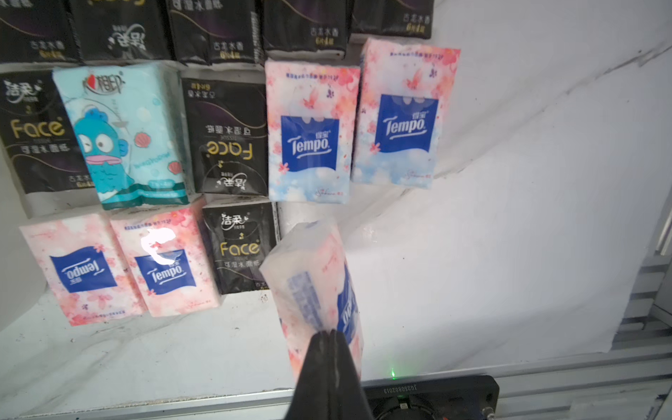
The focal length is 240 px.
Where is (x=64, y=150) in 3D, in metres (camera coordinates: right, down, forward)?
(-0.158, -0.032, 0.133)

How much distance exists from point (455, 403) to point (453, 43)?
29.4 centimetres

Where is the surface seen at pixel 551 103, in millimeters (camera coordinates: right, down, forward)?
(149, -69, 171)

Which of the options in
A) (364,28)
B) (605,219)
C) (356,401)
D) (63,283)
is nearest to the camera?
(356,401)

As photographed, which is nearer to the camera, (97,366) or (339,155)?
(339,155)

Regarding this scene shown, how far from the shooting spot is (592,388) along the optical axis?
265 mm

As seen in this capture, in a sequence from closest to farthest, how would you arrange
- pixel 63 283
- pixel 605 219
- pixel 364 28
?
pixel 364 28 < pixel 63 283 < pixel 605 219

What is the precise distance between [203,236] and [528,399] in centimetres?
35.7

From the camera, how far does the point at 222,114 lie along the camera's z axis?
0.136m

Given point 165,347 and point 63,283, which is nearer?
point 63,283

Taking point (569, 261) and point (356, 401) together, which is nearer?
point (356, 401)

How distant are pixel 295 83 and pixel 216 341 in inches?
8.21

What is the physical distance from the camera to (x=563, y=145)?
181 millimetres

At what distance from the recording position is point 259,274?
0.537ft

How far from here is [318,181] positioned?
0.145 m

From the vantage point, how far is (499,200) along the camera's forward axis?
19.0 cm

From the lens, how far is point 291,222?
0.182m

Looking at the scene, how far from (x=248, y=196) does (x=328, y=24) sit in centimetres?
10.9

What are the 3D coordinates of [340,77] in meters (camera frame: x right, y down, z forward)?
(0.002, -0.066, 0.129)

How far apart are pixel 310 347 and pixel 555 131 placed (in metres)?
0.215

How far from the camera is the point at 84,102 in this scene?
12.1cm

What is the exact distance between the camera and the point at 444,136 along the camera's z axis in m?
0.172

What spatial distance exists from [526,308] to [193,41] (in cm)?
31.8
